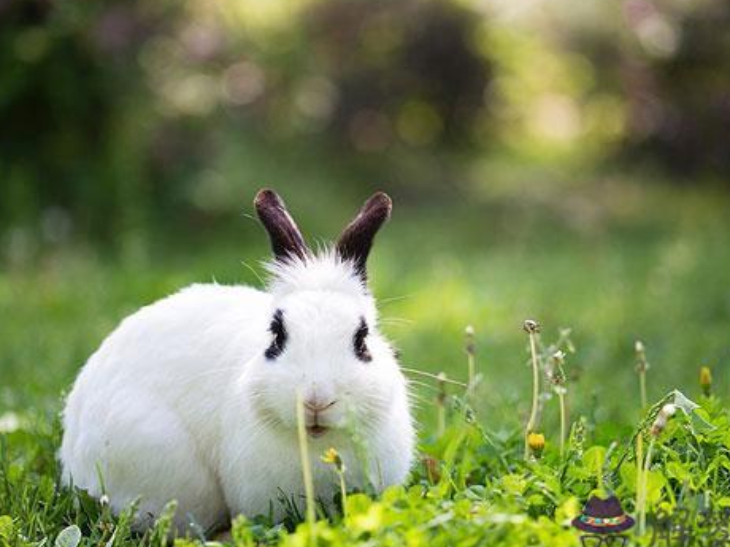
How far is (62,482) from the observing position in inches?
145

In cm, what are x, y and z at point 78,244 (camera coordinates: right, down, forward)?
(-200, -20, 819)

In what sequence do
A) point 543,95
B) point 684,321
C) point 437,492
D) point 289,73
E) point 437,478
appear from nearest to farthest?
1. point 437,492
2. point 437,478
3. point 684,321
4. point 289,73
5. point 543,95

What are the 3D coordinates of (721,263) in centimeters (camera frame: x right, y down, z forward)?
(228, -6, 755)

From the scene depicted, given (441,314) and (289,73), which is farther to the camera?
(289,73)

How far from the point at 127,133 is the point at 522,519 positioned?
22.0ft

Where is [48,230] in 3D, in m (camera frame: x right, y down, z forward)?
(-2.17, -0.29, 8.06)

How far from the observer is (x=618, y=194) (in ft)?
35.0

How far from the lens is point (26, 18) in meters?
8.37

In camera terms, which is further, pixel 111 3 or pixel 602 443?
pixel 111 3

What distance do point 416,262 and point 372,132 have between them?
348 cm

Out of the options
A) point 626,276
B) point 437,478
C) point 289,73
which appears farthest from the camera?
point 289,73

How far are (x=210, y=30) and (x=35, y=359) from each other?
13.2ft

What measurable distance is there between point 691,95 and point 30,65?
5.90 metres

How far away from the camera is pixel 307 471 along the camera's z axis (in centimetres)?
269

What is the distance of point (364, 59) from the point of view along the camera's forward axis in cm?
1153

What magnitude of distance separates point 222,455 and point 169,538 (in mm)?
328

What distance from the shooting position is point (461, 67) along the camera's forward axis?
1175cm

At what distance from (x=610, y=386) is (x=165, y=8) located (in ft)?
16.1

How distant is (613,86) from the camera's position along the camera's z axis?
454 inches

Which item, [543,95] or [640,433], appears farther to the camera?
[543,95]

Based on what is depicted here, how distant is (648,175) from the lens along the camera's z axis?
443 inches

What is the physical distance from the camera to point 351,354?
10.0 feet
